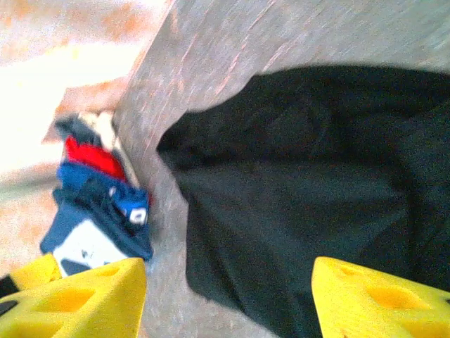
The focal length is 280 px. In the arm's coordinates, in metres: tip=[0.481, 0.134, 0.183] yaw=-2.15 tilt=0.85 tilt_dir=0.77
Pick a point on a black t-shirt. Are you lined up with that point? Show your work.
Black t-shirt: at (302, 197)
Going straight down, the gripper lands at: (371, 186)
Error right in the picture ≈ -0.046 m
Error up in the picture ≈ -0.021 m
Picture right, in the arm's axes = (cos(yaw), sin(yaw)) = (cos(-2.15), sin(-2.15)) = (-0.547, -0.837)
Picture up, in the arm's axes = (-sin(yaw), cos(yaw)) = (0.837, -0.547)
Move = error right × picture right + error up × picture up = -0.046 × (-0.547, -0.837) + (-0.021) × (0.837, -0.547) = (0.008, 0.050) m
New position = tip + move = (0.481, 0.134) + (0.008, 0.050) = (0.489, 0.184) m
Distance to move = √(0.008² + 0.050²) = 0.051 m
Lined up (within 0.02 m)? 0.051 ≥ 0.02, so no
